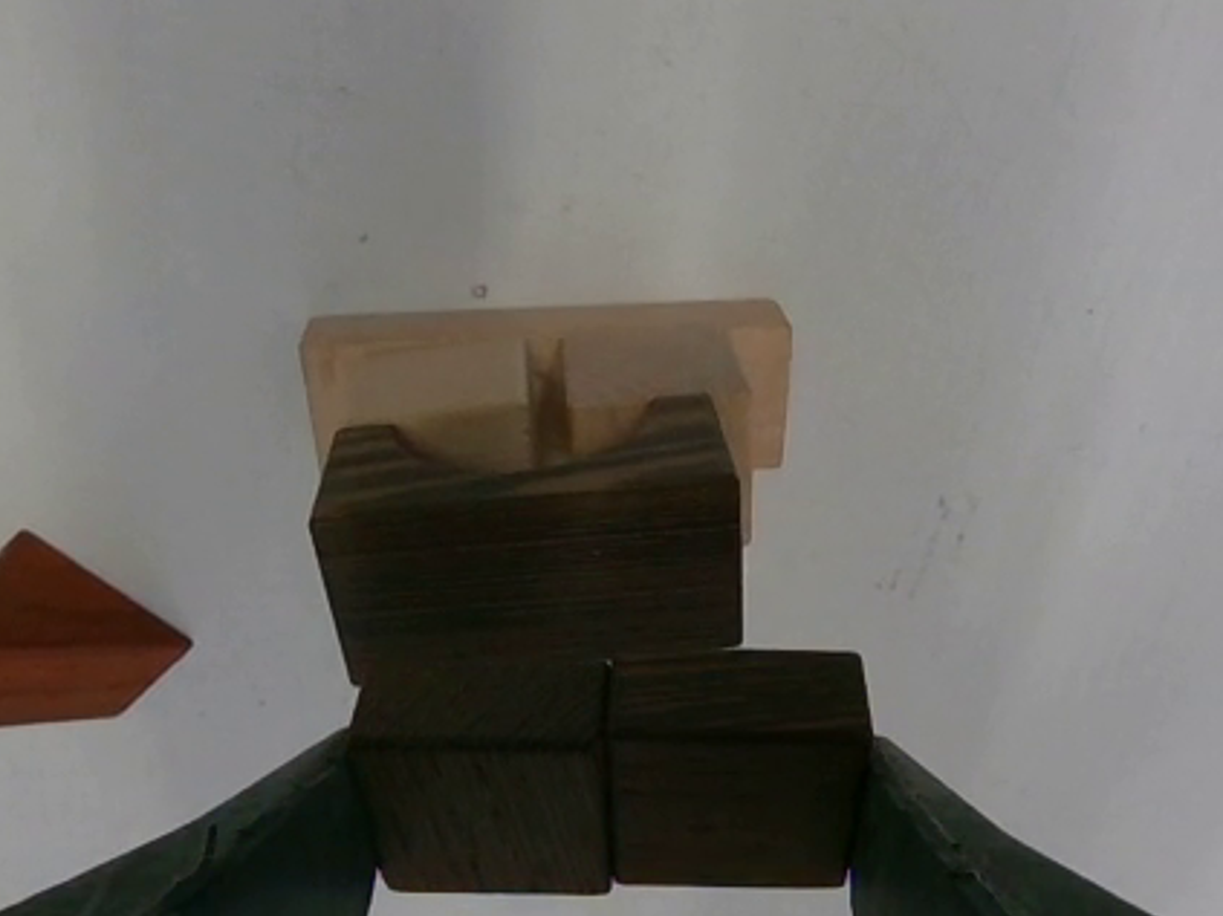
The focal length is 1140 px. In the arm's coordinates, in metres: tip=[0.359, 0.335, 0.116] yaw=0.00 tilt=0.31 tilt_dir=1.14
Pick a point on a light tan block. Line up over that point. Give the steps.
Light tan block: pixel (461, 397)
Where the gripper would land: (612, 749)
Gap right in the picture: about -0.019 m
Gap up in the picture: about 0.025 m
Picture right, in the arm's axes = (cos(yaw), sin(yaw)) = (cos(0.00), sin(0.00)) = (1.000, 0.000)
Picture up, in the arm's axes = (-sin(yaw), cos(yaw)) = (0.000, 1.000)
Move = gap right * picture right + gap up * picture up = -0.019 * (1.000, 0.000) + 0.025 * (0.000, 1.000) = (-0.019, 0.025) m
Goal = tip + move = (0.359, 0.335) + (-0.019, 0.025) = (0.340, 0.360) m
Distance to move = sqrt((-0.019)^2 + 0.025^2) = 0.031 m
Lined up already (within 0.02 m)? 0.031 >= 0.02, so no
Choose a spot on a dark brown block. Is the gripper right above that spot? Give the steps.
Dark brown block: pixel (741, 744)
Where the gripper would land: (612, 749)
Gap right in the picture: about 0.013 m
Gap up in the picture: about 0.014 m
Picture right, in the arm's axes = (cos(yaw), sin(yaw)) = (cos(0.00), sin(0.00)) = (1.000, 0.000)
Picture up, in the arm's axes = (-sin(yaw), cos(yaw)) = (0.000, 1.000)
Move = gap right * picture right + gap up * picture up = 0.013 * (1.000, 0.000) + 0.014 * (0.000, 1.000) = (0.013, 0.014) m
Goal = tip + move = (0.359, 0.335) + (0.013, 0.014) = (0.372, 0.349) m
Distance to move = sqrt(0.013^2 + 0.014^2) = 0.019 m
Lined up (within 0.02 m)? 0.019 < 0.02, so yes
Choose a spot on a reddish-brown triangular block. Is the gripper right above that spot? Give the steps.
Reddish-brown triangular block: pixel (41, 642)
Where the gripper would land: (612, 749)
Gap right in the picture: about -0.105 m
Gap up in the picture: about -0.028 m, ignoring height (the point only appears above the landing spot because of the viewpoint)
Picture right, in the arm's axes = (cos(yaw), sin(yaw)) = (cos(0.00), sin(0.00)) = (1.000, 0.000)
Picture up, in the arm's axes = (-sin(yaw), cos(yaw)) = (0.000, 1.000)
Move = gap right * picture right + gap up * picture up = -0.105 * (1.000, 0.000) + (-0.028) * (0.000, 1.000) = (-0.105, -0.028) m
Goal = tip + move = (0.359, 0.335) + (-0.105, -0.028) = (0.254, 0.307) m
Distance to move = sqrt((-0.105)^2 + (-0.028)^2) = 0.109 m
Lined up (within 0.02 m)? 0.109 >= 0.02, so no
